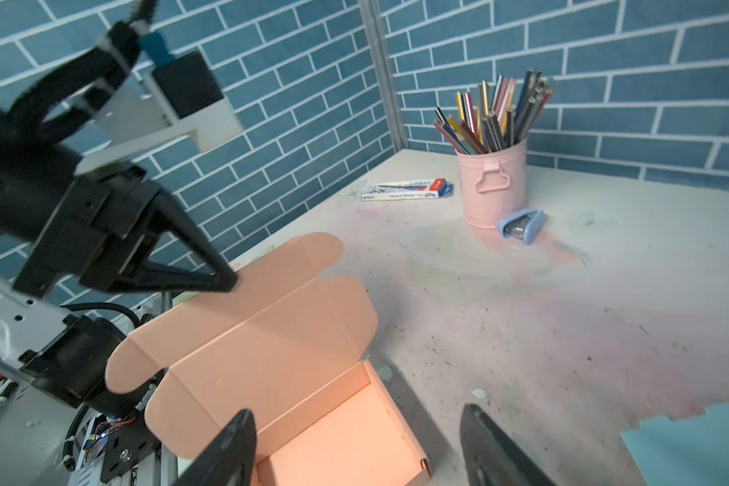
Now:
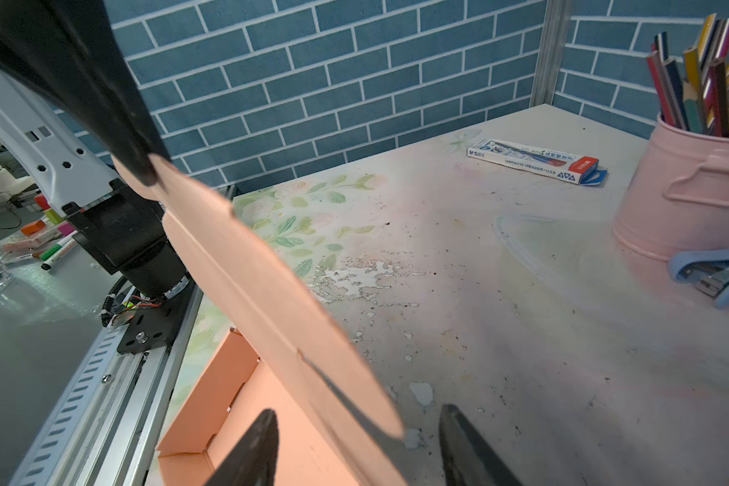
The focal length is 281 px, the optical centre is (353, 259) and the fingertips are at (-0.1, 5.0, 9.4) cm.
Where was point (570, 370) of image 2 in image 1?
[466, 314]
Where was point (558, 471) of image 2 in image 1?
[477, 374]
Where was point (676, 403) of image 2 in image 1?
[523, 305]
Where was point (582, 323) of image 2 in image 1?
[465, 283]
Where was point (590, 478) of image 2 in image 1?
[493, 369]
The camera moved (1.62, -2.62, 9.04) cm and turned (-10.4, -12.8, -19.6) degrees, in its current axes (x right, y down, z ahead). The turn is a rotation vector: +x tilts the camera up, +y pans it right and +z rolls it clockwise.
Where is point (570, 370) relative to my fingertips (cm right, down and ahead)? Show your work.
Match in image 1: (466, 314)
Lens distortion: small
Without the rotation = (466, 314) rotated by (10.4, 12.8, 19.6) degrees = (521, 315)
Disparity in y = 315 - 370 = -55 px
Pixels from centre = 315 - 259 = 56 px
Depth = (focal length * move down - pixels from centre * move ahead) / disparity = (281 * (-2.62) - 56 * 9.04) / (-55) = (-736.22 - 506.24) / (-55) = -1242.46 / (-55) = 22.6 cm
Right of the camera ~ 17.4 cm
Down from the camera ~ 8.2 cm
Offset = (right, down, depth) - fingertips = (17.4, 8.2, 22.6) - (-0.1, 5.0, 9.4) = (17.5, 3.2, 13.2) cm
Between the fingers? no
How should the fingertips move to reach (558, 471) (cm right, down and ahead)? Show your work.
Match in image 1: (477, 374)
Lens distortion: small
Without the rotation = (477, 374) rotated by (10.4, 12.8, 19.6) degrees = (506, 374)
Disparity in y = 374 - 471 = -97 px
Pixels from centre = 374 - 259 = 115 px
Depth = (focal length * move down - pixels from centre * move ahead) / disparity = (281 * (-2.62) - 115 * 9.04) / (-97) = (-736.22 - 1039.6) / (-97) = -1775.82 / (-97) = 18.3 cm
Right of the camera ~ 13.4 cm
Down from the camera ~ 12.9 cm
Offset = (right, down, depth) - fingertips = (13.4, 12.9, 18.3) - (-0.1, 5.0, 9.4) = (13.5, 7.9, 8.9) cm
Between the fingers? no
